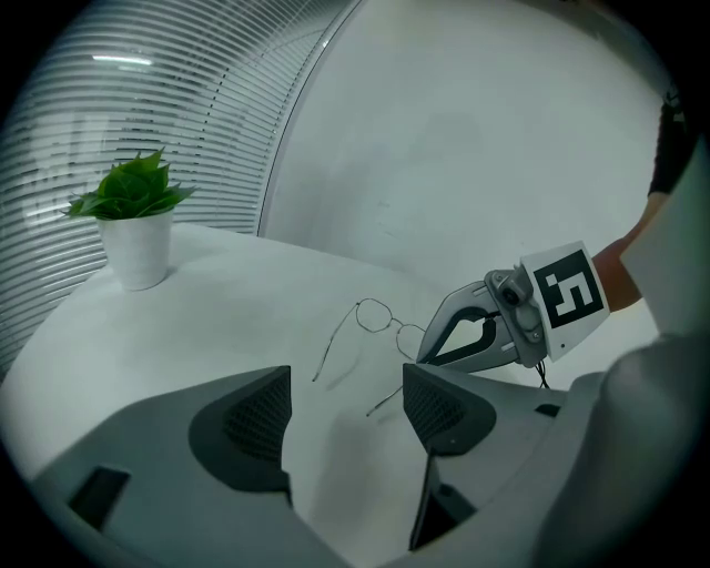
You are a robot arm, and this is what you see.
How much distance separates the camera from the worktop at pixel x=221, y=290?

Approximately 20.3 centimetres.

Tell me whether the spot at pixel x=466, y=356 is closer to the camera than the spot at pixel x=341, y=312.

Yes.

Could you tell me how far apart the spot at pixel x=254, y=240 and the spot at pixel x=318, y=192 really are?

Approximately 48.1 centimetres.

